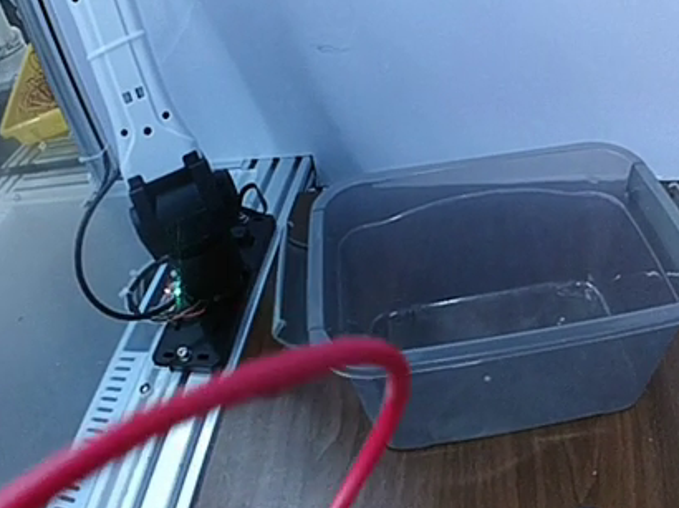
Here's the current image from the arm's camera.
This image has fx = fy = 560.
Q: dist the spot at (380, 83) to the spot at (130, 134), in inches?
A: 11.8 in.
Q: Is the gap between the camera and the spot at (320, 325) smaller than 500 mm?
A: Yes.
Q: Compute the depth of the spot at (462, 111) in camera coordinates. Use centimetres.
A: 59.7 cm.
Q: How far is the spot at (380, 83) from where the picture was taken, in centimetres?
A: 59.3 cm.
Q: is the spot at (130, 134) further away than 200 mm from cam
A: Yes.
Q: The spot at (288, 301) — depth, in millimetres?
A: 330 mm.
